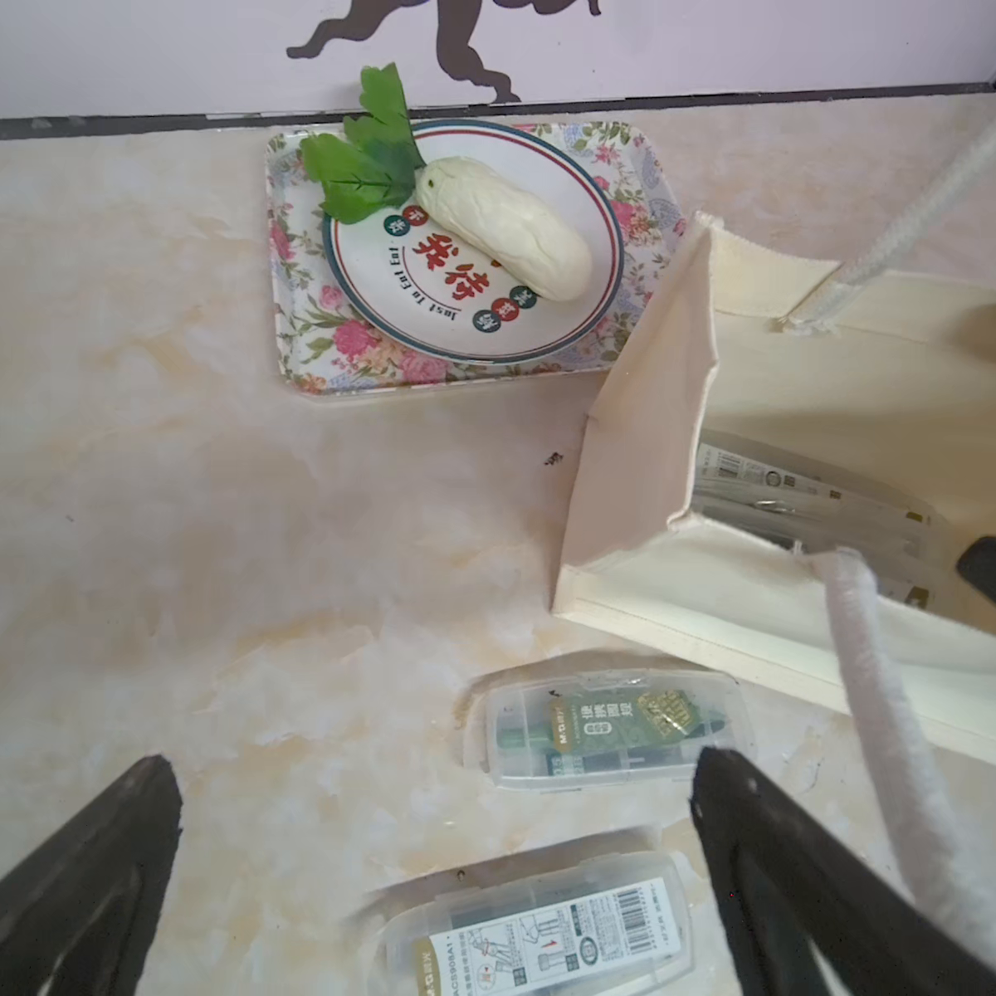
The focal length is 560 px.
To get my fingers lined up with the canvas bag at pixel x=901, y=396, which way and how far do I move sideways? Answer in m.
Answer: right: 0.210
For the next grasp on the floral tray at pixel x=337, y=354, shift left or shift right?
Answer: left
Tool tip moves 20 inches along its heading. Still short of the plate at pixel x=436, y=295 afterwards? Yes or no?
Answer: No
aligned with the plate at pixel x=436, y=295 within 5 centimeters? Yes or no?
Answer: Yes
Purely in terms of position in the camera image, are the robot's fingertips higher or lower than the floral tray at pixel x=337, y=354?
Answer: Lower
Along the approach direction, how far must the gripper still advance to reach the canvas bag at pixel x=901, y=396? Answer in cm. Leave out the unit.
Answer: 17.4
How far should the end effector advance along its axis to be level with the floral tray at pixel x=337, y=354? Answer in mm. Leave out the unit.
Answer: 279
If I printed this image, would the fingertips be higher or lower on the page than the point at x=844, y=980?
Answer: Higher
